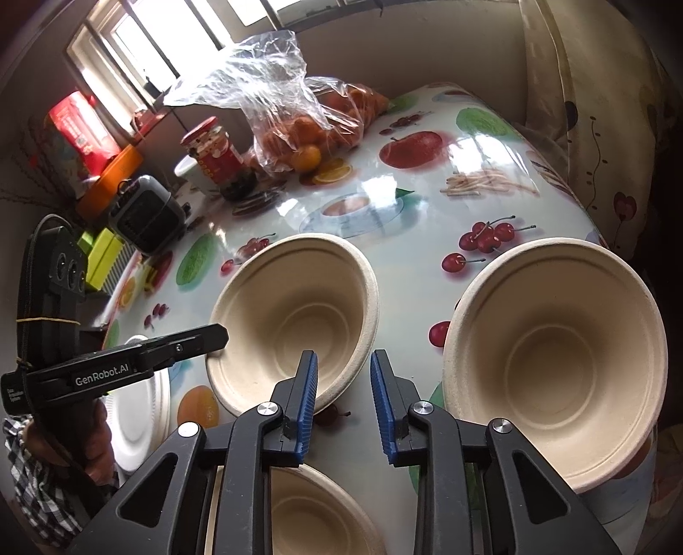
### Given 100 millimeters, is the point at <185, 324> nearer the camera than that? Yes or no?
No.

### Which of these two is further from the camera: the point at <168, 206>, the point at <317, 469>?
The point at <168, 206>.

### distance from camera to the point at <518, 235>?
170 millimeters.

